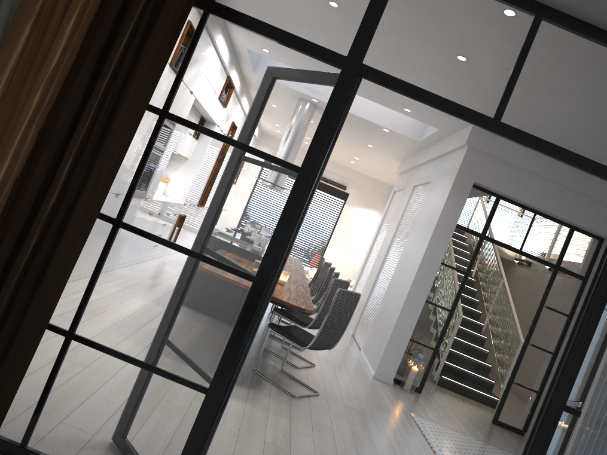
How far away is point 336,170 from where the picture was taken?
14799 mm

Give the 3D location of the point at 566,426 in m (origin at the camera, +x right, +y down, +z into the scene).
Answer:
(1.15, 0.87, 2.35)

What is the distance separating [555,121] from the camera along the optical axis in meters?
2.33

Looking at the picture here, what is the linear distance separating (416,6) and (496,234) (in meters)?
4.95

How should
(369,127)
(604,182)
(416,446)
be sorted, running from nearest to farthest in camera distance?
(416,446) → (604,182) → (369,127)

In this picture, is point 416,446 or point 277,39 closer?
point 277,39

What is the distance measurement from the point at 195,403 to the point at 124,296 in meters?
0.55

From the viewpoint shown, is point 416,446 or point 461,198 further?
point 461,198

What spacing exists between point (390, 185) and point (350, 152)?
301 centimetres

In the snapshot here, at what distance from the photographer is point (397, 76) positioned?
2309 millimetres

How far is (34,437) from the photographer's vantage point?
2297mm

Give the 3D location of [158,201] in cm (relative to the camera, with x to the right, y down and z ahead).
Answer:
(-63, -11, 229)

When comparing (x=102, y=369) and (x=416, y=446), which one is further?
(x=416, y=446)

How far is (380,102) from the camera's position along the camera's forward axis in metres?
7.22

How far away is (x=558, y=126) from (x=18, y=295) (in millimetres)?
2303

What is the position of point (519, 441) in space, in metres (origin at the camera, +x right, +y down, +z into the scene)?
(2.59, 2.56, 6.41)

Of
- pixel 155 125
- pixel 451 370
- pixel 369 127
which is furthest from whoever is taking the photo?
pixel 369 127

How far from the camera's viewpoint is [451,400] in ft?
23.4

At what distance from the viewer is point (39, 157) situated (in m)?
1.96

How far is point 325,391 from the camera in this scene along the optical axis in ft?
16.8

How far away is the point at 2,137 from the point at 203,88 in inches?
31.9

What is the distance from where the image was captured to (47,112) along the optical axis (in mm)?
1993

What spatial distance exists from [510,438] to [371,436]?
2803 mm
